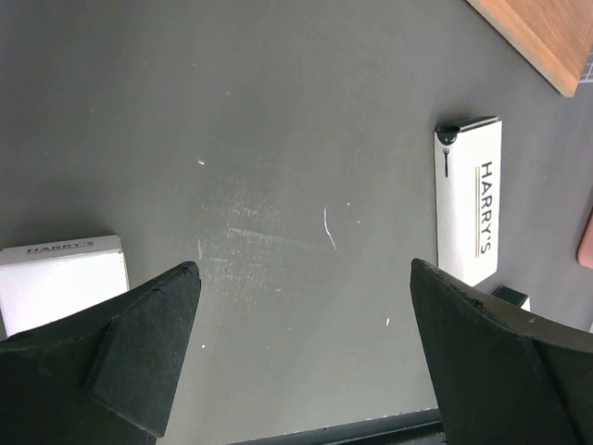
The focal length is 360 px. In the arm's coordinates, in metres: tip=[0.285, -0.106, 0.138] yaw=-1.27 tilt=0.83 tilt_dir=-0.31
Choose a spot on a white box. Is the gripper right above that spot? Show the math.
White box: pixel (466, 144)
Where the gripper would land: (211, 216)
Error right in the picture ≈ 0.223 m
Error up in the picture ≈ 0.048 m
Picture right, in the arm's axes = (cos(yaw), sin(yaw)) = (cos(-1.27), sin(-1.27)) = (0.296, -0.955)
Picture up, in the arm's axes = (-sin(yaw), cos(yaw)) = (0.955, 0.296)
Move = error right × picture right + error up × picture up = 0.223 × (0.296, -0.955) + 0.048 × (0.955, 0.296) = (0.112, -0.199) m
Target = tip + move = (0.285, -0.106) + (0.112, -0.199) = (0.397, -0.305) m
Length of the move = √(0.112² + (-0.199)²) = 0.228 m
Lined up (within 0.02 m)? 0.228 ≥ 0.02, so no
